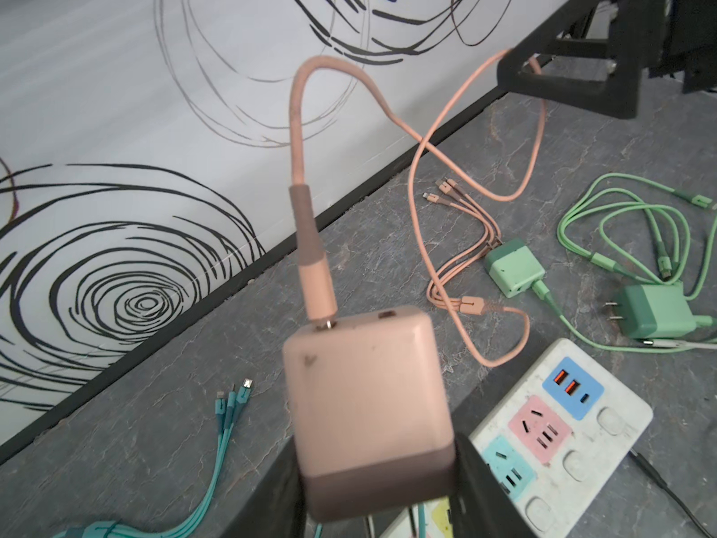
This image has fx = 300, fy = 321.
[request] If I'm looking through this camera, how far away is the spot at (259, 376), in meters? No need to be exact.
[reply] Roughly 0.32 m.
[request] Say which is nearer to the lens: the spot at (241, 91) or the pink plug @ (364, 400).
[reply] The pink plug @ (364, 400).
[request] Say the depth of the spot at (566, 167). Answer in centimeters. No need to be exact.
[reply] Roughly 36 cm.
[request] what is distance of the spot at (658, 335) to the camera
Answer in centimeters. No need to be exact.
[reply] Roughly 24 cm.
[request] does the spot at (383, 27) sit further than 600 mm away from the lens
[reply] No.
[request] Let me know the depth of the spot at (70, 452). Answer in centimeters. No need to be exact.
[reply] Roughly 33 cm.
